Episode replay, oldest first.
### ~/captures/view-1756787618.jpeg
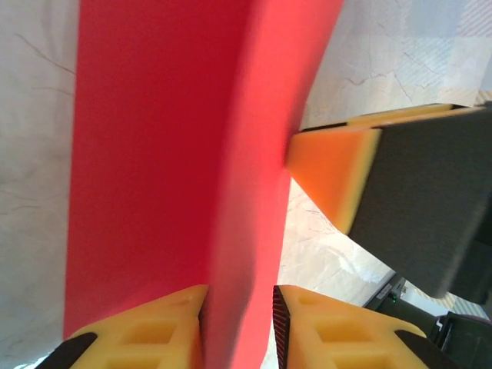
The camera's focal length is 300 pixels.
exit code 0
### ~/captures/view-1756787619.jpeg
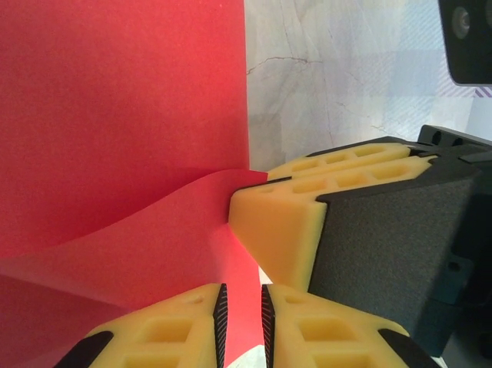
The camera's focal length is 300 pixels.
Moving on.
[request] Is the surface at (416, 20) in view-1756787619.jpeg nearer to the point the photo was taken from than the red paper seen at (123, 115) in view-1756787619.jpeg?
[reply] nope
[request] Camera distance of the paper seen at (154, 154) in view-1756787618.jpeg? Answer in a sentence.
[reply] The z-distance from the camera to the paper seen at (154, 154) in view-1756787618.jpeg is 7.9 cm.
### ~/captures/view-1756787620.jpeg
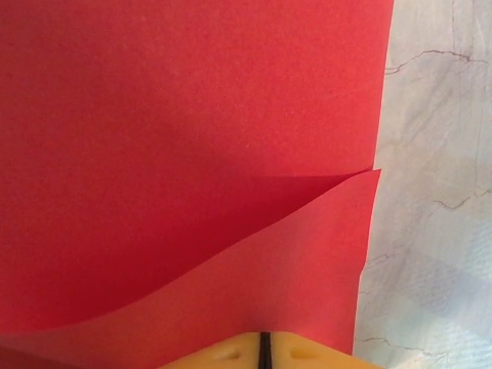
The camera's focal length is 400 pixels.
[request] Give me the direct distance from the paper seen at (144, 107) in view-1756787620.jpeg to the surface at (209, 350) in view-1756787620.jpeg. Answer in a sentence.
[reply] As the crow flies, the paper seen at (144, 107) in view-1756787620.jpeg to the surface at (209, 350) in view-1756787620.jpeg is 4.8 cm.
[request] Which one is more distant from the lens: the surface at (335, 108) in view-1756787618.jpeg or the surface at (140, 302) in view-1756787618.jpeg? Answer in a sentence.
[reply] Between the surface at (335, 108) in view-1756787618.jpeg and the surface at (140, 302) in view-1756787618.jpeg, the greater distance from the camera belongs to the surface at (335, 108) in view-1756787618.jpeg.
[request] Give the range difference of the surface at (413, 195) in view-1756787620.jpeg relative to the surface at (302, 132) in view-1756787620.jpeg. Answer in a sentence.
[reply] Subtracting the depth of the surface at (302, 132) in view-1756787620.jpeg from that of the surface at (413, 195) in view-1756787620.jpeg gives 3.9 cm.
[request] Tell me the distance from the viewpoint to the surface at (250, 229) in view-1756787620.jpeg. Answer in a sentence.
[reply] Seen from the camera, the surface at (250, 229) in view-1756787620.jpeg lies at a depth of 7.7 cm.
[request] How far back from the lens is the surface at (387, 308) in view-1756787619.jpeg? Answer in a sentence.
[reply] The surface at (387, 308) in view-1756787619.jpeg sits 8.4 cm from the camera.
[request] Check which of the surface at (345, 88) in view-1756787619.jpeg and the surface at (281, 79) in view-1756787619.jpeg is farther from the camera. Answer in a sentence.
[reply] Of the surface at (345, 88) in view-1756787619.jpeg and the surface at (281, 79) in view-1756787619.jpeg, the more remote from the camera is the surface at (345, 88) in view-1756787619.jpeg.
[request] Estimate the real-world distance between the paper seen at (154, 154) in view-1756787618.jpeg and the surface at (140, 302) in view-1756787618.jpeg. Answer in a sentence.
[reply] Between the paper seen at (154, 154) in view-1756787618.jpeg and the surface at (140, 302) in view-1756787618.jpeg, the distance is 4.5 cm.
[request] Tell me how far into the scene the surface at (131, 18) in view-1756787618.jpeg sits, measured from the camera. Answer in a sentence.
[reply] Measured from the camera, the surface at (131, 18) in view-1756787618.jpeg is 6.9 cm away.
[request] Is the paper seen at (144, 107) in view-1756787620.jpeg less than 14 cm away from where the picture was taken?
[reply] yep
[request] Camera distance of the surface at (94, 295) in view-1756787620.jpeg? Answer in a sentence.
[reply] The estimated depth of the surface at (94, 295) in view-1756787620.jpeg from the camera is 6.1 cm.
